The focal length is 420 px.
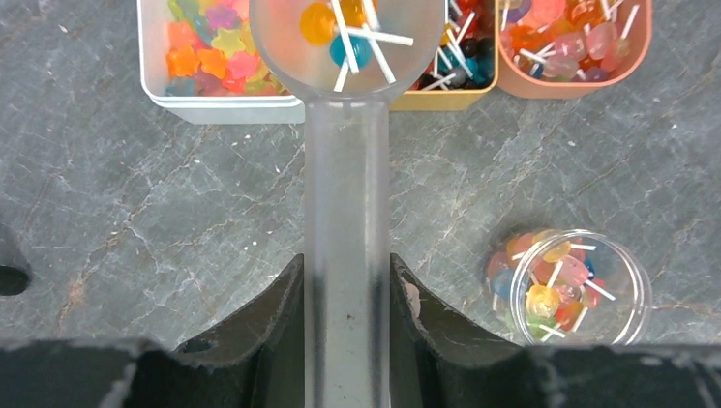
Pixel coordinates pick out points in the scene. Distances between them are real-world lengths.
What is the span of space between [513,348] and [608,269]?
28.9 centimetres

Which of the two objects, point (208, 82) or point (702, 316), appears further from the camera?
point (702, 316)

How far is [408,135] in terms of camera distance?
1.014 ft

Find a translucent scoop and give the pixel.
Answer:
(346, 171)

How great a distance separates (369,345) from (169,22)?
0.877ft

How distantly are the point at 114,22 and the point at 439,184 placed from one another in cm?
26.5

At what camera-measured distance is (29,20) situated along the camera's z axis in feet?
0.981

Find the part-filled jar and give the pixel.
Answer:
(577, 287)

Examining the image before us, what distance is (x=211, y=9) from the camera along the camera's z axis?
0.285 metres

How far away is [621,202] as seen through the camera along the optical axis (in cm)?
31.5

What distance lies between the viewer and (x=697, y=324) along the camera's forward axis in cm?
31.6

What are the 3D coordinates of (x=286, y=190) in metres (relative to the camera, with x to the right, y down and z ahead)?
(-0.054, -0.009, 0.305)

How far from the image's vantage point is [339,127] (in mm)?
115

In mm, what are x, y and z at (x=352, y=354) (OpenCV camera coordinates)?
(-2, 41, 114)

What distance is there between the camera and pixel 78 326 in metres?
0.299

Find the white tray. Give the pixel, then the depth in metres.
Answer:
(226, 109), 0.257 metres

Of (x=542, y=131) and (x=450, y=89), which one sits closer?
(x=450, y=89)

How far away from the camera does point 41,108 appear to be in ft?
0.980

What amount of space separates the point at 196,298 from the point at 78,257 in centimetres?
9.1
